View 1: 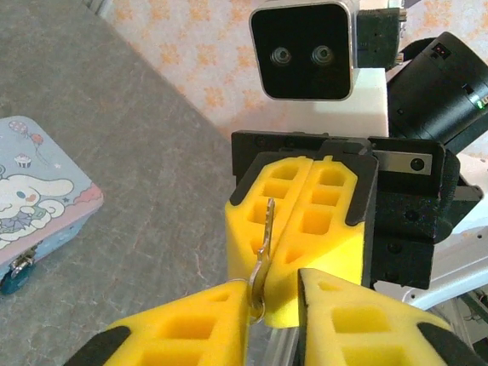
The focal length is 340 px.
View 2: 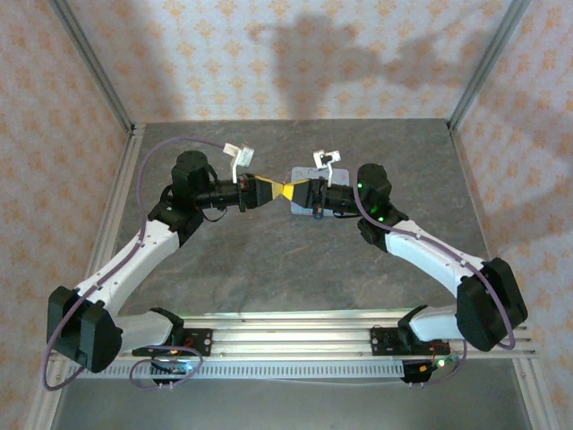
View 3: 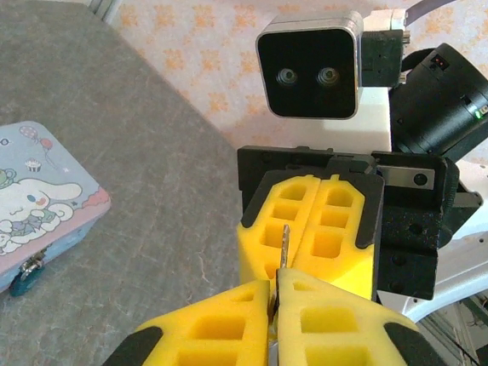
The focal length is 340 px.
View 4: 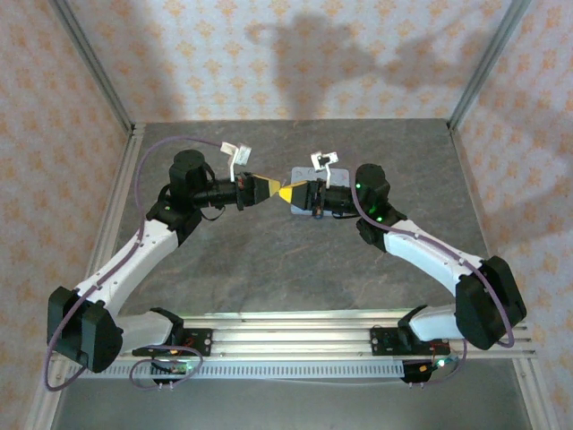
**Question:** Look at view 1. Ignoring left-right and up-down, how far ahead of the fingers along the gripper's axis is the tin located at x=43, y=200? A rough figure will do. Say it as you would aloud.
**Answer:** One hundred ninety-two millimetres.

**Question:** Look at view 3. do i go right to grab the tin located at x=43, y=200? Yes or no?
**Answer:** No.

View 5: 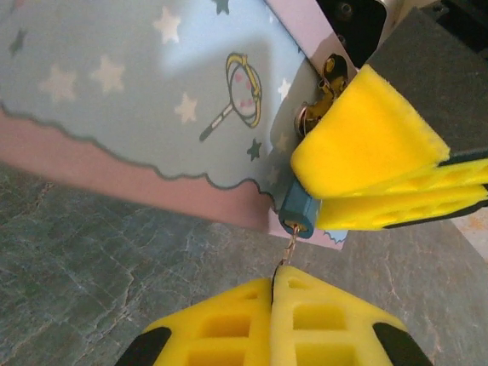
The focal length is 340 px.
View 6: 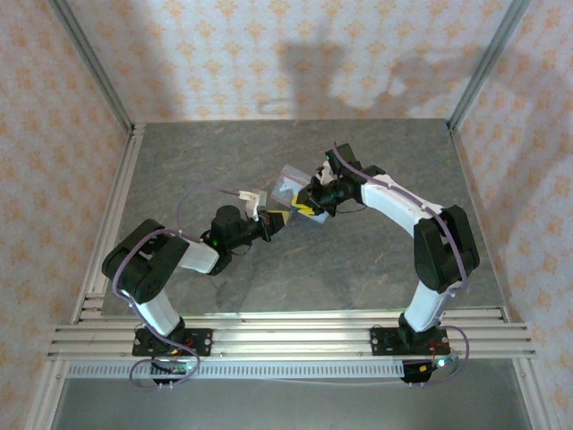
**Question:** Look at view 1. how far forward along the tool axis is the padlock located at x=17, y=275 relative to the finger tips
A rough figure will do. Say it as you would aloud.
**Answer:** One hundred fifty-three millimetres.

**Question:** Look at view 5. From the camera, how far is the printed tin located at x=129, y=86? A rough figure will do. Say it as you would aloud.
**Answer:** Sixty-one millimetres.

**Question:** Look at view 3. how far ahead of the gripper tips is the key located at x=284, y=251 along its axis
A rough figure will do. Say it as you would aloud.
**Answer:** Fifteen millimetres.

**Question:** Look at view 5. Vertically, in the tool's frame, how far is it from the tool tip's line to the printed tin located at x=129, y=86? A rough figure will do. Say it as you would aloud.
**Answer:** Up fifty-eight millimetres.

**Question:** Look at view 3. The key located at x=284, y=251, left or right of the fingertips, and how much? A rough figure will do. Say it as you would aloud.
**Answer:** Right four millimetres.

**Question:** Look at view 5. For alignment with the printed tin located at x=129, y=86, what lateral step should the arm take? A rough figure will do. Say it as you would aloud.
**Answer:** Left twenty-six millimetres.

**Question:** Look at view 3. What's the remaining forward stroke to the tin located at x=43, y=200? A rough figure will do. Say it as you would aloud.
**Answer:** One hundred ninety-four millimetres.

